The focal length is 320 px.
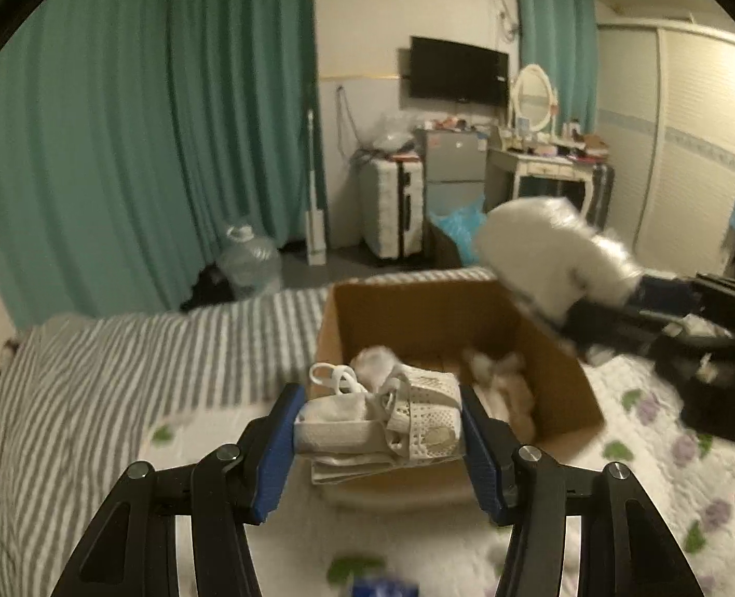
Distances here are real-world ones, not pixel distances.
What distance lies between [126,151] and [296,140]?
107.1 centimetres

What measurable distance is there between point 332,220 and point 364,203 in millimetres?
273

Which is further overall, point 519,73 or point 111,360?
point 519,73

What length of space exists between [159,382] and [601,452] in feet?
1.74

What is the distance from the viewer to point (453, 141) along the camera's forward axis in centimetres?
158.4

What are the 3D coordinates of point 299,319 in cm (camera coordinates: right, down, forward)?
(-9.2, 2.8, 42.9)

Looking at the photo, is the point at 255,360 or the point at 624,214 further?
the point at 624,214

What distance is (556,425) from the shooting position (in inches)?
8.88

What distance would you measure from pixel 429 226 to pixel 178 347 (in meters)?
1.55

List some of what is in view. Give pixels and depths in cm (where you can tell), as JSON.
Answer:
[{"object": "flowered quilt", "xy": [667, 485]}, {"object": "open cardboard box", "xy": [556, 356], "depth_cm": 24.2}, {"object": "grey checked blanket", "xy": [94, 377]}, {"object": "suitcase", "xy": [395, 205], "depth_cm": 169.1}, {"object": "dressing table", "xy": [551, 164], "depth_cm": 168.0}, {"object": "water jug", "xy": [250, 262]}]

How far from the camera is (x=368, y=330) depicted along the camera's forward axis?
0.34 meters

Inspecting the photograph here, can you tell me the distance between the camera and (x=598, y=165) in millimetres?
1727

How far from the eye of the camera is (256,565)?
0.19 metres

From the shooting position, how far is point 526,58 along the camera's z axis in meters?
1.58

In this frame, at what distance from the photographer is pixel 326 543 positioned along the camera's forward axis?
0.21 metres

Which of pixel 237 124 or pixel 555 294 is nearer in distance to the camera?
pixel 555 294

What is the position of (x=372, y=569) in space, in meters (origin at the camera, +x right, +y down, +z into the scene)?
(0.002, 0.218, 0.190)

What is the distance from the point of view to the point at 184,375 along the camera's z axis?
34.3 cm
